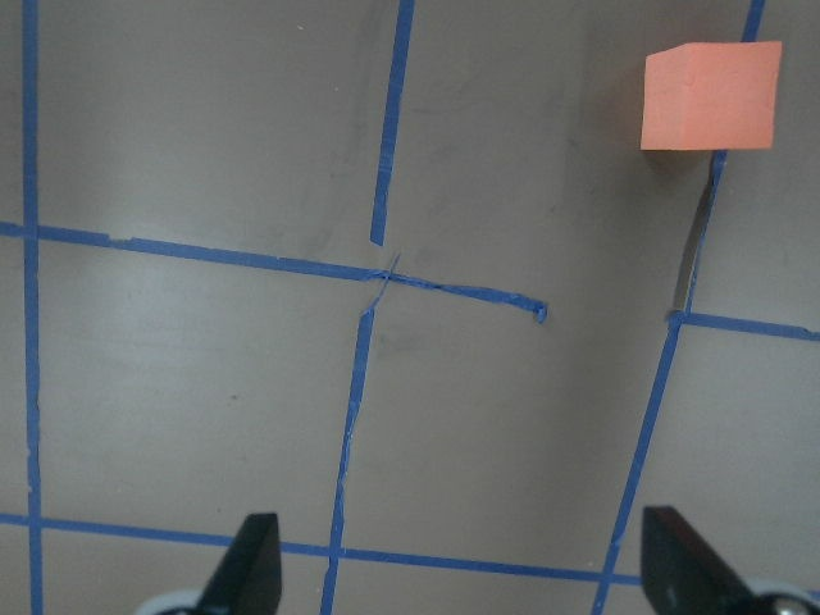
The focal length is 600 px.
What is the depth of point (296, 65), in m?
0.40
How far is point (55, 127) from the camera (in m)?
0.41
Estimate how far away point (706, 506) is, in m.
0.51
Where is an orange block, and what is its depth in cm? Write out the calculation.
Position in the image: (710, 92)
Opposite edges: (711, 44), (711, 149)
Apparent span = 149 - 44 = 105 px
Actual span ~ 6.2 cm
Depth = focal length * actual span / apparent span = 600 * 6.2 / 105 = 35.4 cm
